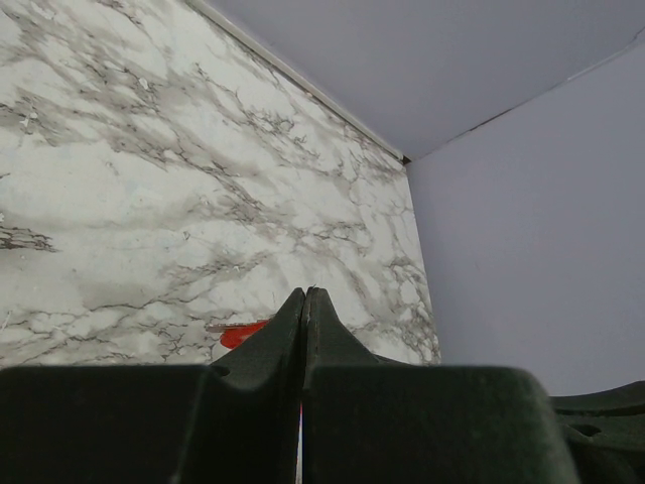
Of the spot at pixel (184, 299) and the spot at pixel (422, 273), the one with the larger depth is the spot at pixel (422, 273).
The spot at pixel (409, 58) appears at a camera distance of 60.4 centimetres.
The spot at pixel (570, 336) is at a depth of 56.7 centimetres.
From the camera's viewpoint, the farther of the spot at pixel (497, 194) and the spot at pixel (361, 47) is the spot at pixel (497, 194).
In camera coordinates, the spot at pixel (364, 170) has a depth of 65.1 centimetres.
